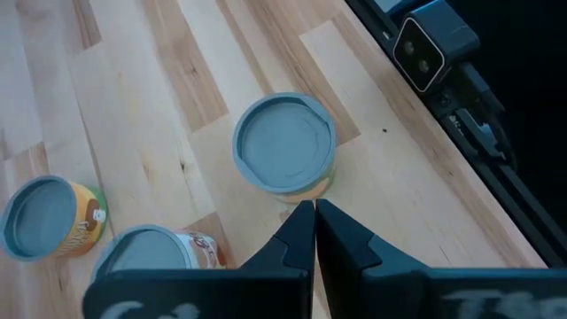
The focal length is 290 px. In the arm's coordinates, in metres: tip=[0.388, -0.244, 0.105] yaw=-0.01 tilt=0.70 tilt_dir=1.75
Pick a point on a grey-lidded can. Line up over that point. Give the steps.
Grey-lidded can: at (284, 138)
Spot straight below the gripper: (324, 236)
Error right in the picture ≈ -0.021 m
Error up in the picture ≈ 0.057 m
Picture right, in the arm's axes = (cos(yaw), sin(yaw)) = (cos(-0.01), sin(-0.01)) = (1.000, -0.010)
Picture up, in the arm's axes = (-sin(yaw), cos(yaw)) = (0.010, 1.000)
Move = error right * picture right + error up * picture up = -0.021 * (1.000, -0.010) + 0.057 * (0.010, 1.000) = (-0.020, 0.057) m
Target = tip + move = (0.388, -0.244) + (-0.020, 0.057) = (0.368, -0.187) m
Distance to move = sqrt((-0.020)^2 + 0.057^2) = 0.060 m
Lined up already (within 0.02 m)? 0.060 >= 0.02, so no
